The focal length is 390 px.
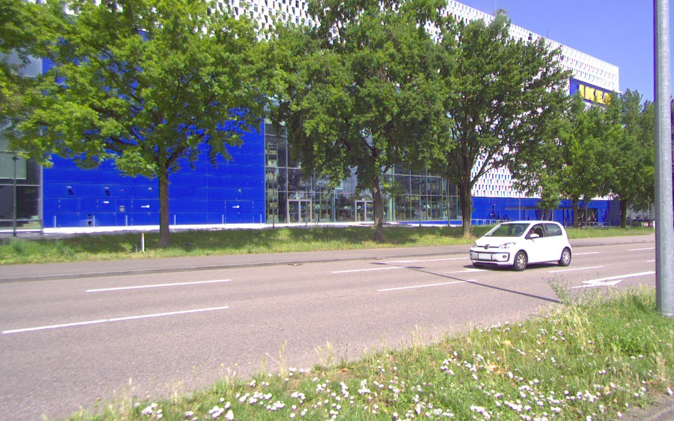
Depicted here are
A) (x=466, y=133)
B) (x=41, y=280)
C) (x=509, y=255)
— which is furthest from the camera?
(x=466, y=133)

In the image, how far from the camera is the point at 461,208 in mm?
28093

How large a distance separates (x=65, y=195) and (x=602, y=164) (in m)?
46.8

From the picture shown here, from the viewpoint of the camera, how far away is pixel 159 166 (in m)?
17.5

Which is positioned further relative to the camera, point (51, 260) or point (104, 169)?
point (104, 169)

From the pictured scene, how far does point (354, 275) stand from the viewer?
1033cm

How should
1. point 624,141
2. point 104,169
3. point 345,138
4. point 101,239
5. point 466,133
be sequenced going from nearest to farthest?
point 101,239
point 345,138
point 466,133
point 104,169
point 624,141

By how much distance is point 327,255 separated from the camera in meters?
15.7

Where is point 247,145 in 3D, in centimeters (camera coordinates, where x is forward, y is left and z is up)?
(3618, 823, 571)

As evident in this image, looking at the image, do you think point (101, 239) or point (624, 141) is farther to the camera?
point (624, 141)

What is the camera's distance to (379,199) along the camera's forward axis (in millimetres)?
23857

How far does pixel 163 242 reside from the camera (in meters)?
17.6

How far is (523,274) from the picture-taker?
33.5ft

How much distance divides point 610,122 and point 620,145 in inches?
119

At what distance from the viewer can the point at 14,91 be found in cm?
1398

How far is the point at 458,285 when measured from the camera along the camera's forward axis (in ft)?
27.4

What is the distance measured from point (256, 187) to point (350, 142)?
1745 cm

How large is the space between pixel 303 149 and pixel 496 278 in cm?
1845

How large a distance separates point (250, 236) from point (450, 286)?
49.3 feet

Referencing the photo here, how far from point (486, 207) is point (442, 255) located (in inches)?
1625

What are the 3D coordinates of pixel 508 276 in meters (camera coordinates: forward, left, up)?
(9.75, -4.26, -1.58)

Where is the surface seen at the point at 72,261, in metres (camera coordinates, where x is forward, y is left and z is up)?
(13.07, 8.71, -1.63)

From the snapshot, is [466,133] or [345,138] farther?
[466,133]
